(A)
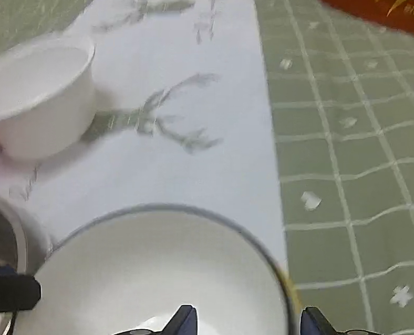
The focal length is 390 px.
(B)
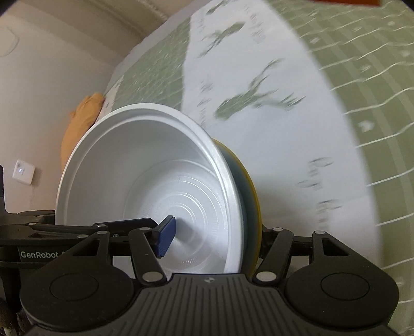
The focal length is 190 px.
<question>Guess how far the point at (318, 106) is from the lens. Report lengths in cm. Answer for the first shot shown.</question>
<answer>37</answer>
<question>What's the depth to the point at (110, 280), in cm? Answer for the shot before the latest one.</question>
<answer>17</answer>
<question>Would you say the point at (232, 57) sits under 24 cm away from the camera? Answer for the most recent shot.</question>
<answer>no</answer>
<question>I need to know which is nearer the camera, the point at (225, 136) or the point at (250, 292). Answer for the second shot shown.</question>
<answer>point at (250, 292)</answer>
